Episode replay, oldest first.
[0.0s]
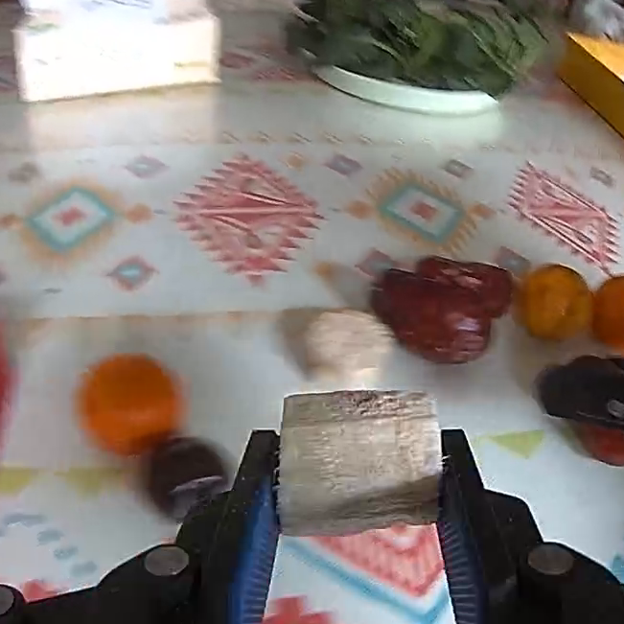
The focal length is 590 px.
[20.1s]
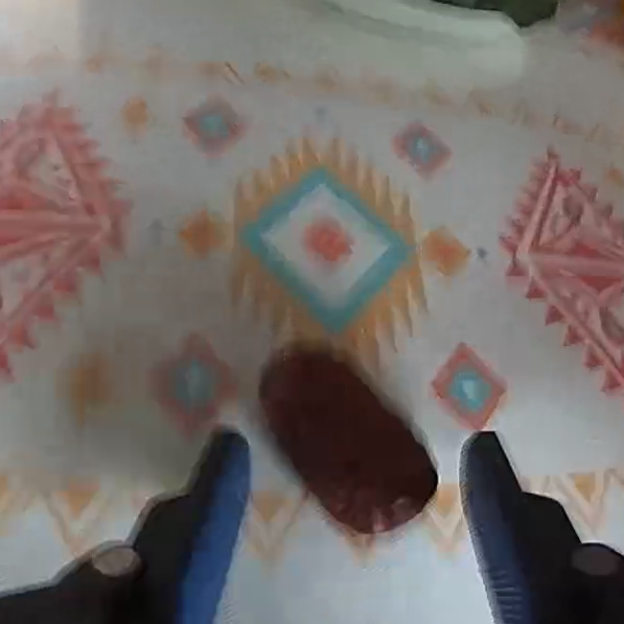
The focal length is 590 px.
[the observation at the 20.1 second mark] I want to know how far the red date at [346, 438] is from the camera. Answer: 0.114 m
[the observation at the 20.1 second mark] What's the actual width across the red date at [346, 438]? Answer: 0.024 m
